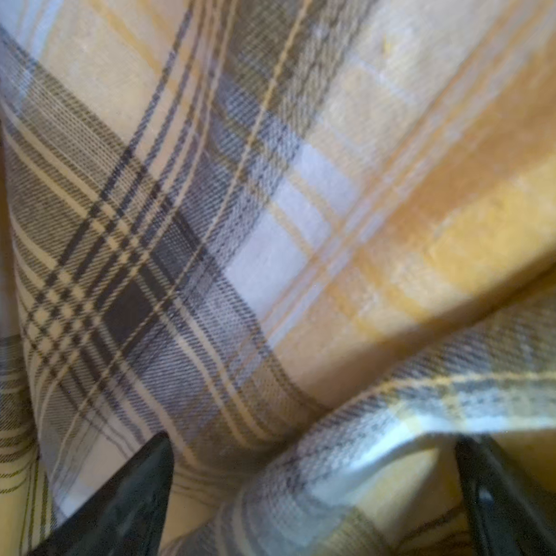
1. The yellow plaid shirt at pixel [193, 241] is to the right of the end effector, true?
no
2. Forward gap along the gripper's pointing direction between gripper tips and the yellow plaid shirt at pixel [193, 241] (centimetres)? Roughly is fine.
Approx. 3cm.
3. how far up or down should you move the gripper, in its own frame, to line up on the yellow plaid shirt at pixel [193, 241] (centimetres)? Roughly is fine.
Up: 5cm.
